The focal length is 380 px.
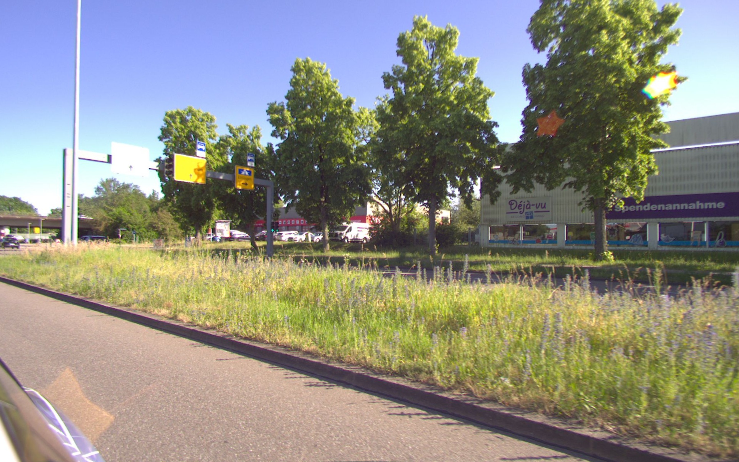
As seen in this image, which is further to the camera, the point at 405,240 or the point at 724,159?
the point at 405,240

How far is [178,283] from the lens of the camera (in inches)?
340

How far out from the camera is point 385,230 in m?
37.4

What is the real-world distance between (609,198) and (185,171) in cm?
2530

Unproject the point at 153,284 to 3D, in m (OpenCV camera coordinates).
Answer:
(-4.60, 1.17, 8.42)

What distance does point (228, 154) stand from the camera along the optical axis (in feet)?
132

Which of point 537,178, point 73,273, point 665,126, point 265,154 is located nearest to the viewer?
point 73,273

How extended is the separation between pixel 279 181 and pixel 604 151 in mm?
24102

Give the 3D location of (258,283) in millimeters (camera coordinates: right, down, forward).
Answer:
(-2169, 1075, 7911)

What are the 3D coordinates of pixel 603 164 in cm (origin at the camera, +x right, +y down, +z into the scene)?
(1250, -329, 2000)

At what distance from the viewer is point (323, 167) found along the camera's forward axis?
97.0 ft

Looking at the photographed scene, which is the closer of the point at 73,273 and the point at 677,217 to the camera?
the point at 73,273

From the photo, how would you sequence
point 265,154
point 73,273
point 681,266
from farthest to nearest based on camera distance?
point 265,154, point 681,266, point 73,273

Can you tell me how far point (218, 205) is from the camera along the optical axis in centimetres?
4245

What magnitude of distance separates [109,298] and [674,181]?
31740 mm

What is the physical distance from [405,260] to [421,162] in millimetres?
6683

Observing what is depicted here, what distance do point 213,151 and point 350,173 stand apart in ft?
70.2

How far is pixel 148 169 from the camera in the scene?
22942 mm

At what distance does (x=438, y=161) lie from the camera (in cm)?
2392

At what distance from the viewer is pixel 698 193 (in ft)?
81.4

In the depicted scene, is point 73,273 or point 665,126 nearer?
point 73,273

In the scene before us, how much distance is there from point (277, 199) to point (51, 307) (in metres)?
31.2

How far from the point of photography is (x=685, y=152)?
2528 centimetres
